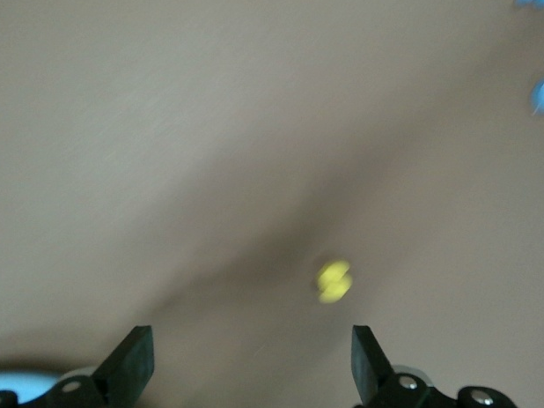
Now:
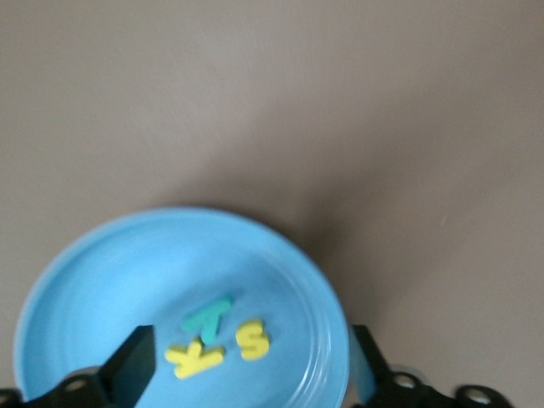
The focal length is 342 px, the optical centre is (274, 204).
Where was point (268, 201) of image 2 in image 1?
[82, 351]
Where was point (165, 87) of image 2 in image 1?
out of view
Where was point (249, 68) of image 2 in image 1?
[55, 235]
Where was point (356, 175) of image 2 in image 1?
[167, 324]
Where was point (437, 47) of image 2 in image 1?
[234, 211]
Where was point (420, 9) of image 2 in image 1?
[215, 180]
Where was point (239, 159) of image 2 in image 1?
[51, 316]
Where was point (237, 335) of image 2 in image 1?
out of view
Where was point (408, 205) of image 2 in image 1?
[219, 346]
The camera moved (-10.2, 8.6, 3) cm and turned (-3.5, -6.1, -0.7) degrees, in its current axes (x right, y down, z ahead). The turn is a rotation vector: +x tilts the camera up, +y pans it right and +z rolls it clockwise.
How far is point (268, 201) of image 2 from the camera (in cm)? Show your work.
Same point in image 1: (82, 351)
Lens distortion: small
With the camera's turn undone = (82, 351) rotated by (3.5, 6.1, 0.7) degrees = (130, 318)
Shift in x = 130 − 268 = -138 px
Pixels from centre = 130 − 274 = -144 px
Depth = (focal length × move right − pixels from centre × move ahead) / shift = (342 × (-10.2) − (-144) × 3) / (-138) = (-3488.4 − (-432)) / (-138) = -3056.4 / (-138) = 22.1 cm
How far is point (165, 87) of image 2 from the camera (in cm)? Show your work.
Same point in image 1: out of view, so can't triangulate
Depth ≈ 20.1 cm
